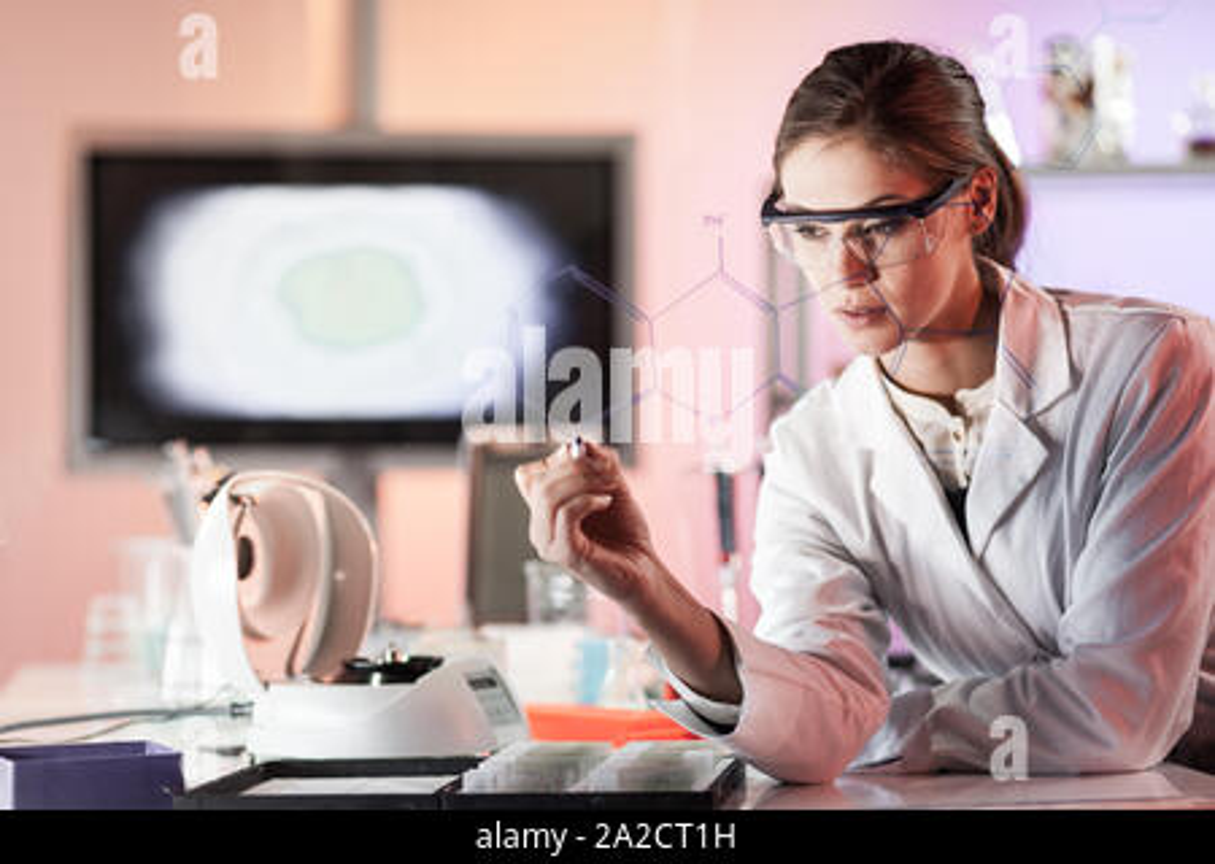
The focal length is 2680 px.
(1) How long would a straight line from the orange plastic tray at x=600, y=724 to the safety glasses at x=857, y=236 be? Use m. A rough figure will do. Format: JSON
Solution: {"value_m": 0.4}
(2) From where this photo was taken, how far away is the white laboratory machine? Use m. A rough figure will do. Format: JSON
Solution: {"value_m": 2.1}
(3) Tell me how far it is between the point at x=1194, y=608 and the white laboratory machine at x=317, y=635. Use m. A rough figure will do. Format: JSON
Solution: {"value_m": 0.7}
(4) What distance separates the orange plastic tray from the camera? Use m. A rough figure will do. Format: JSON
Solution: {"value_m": 2.0}
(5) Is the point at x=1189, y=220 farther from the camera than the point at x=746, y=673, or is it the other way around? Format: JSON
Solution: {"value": "point at x=1189, y=220"}
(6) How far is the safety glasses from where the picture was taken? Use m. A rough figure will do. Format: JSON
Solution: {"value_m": 1.8}
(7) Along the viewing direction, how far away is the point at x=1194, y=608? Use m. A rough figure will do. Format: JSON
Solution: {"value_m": 1.9}
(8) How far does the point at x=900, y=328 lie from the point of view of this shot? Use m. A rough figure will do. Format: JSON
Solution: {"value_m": 1.9}
